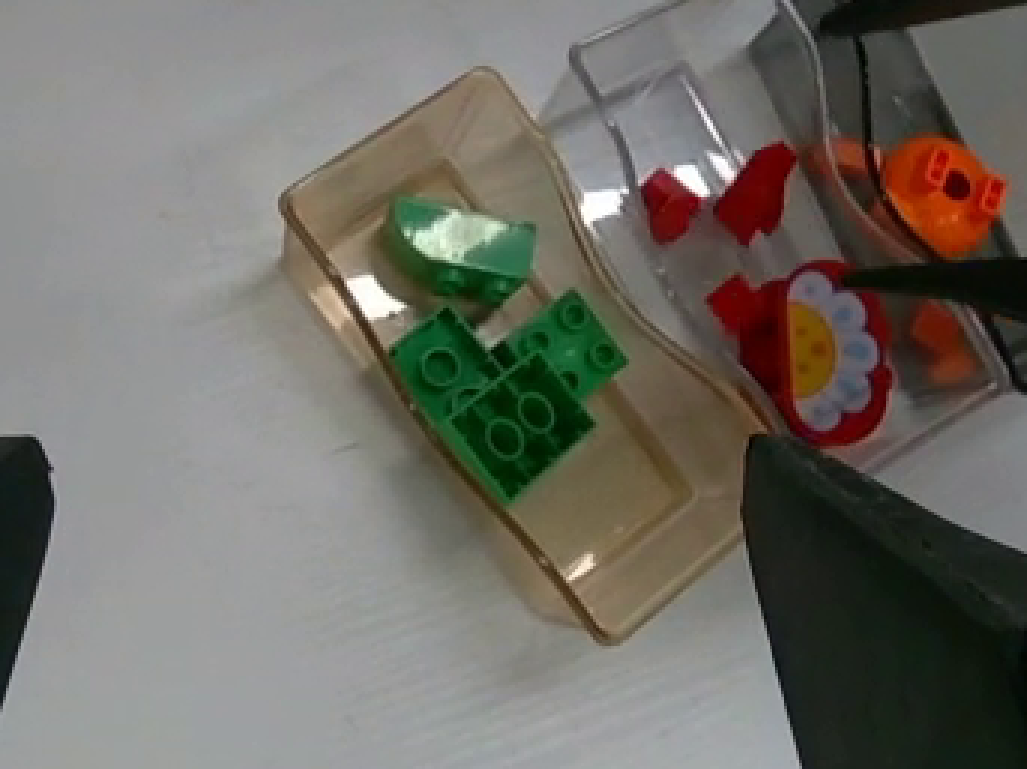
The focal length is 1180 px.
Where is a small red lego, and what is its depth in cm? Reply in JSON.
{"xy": [747, 210], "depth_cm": 41.4}
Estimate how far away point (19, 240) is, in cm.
38.3
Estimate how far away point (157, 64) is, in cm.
40.4
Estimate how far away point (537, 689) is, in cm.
38.5
